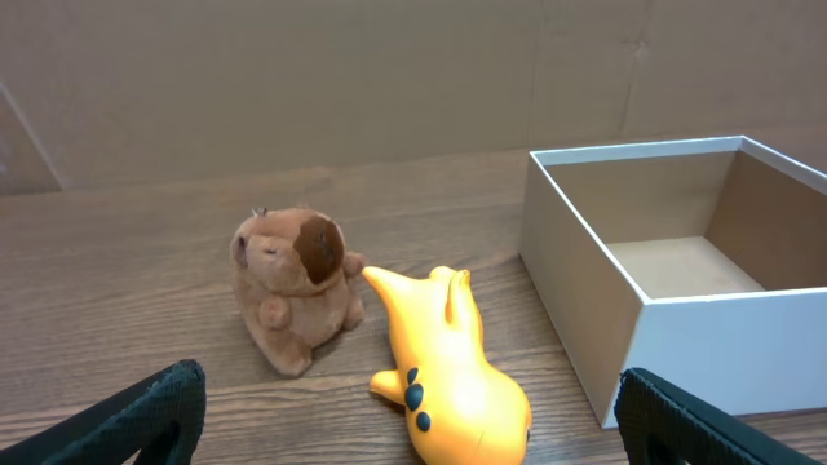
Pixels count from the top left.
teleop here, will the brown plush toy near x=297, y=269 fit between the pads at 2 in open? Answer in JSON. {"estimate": false}
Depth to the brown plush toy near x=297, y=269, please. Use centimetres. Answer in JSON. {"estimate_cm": 25.9}
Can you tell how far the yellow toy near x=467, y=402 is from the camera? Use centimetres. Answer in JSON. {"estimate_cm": 20.0}
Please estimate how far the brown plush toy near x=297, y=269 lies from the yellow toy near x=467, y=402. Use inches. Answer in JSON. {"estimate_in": 5.0}
